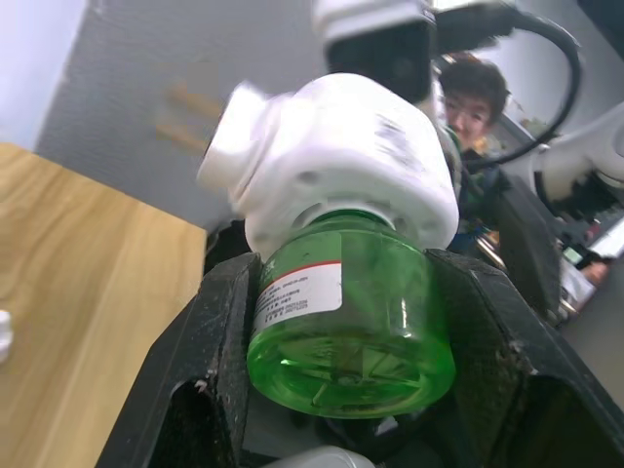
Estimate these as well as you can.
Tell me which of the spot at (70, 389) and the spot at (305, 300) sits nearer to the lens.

spot at (305, 300)

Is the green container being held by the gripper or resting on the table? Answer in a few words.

Held by the gripper

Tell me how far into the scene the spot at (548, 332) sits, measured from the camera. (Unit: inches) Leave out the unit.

2.5

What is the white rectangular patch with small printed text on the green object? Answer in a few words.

A label

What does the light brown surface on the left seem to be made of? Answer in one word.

Wood

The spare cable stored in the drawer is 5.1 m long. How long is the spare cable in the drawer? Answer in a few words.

5.1 m

